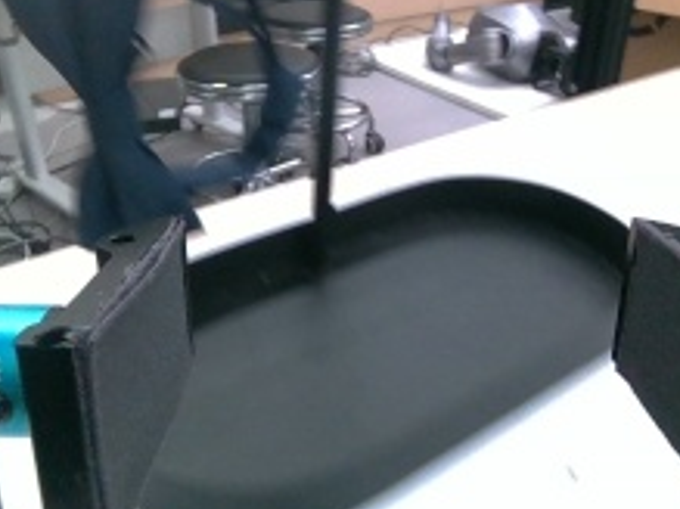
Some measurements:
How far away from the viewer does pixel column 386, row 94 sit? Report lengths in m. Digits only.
2.60
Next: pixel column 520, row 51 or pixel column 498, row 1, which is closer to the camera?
pixel column 520, row 51
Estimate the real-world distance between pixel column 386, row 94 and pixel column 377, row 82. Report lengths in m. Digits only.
0.14
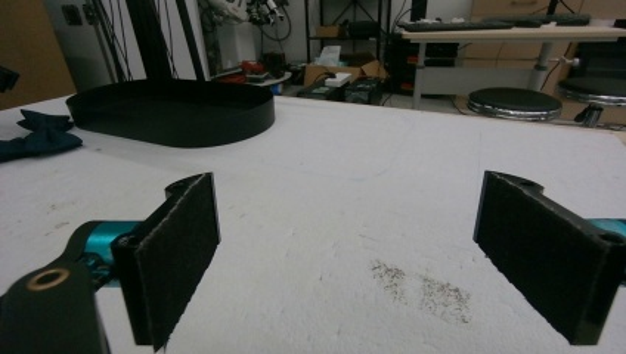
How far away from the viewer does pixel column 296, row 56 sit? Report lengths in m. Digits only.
3.22
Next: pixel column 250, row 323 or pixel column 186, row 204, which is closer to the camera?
pixel column 186, row 204
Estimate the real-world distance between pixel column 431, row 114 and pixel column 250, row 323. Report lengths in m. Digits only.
0.34
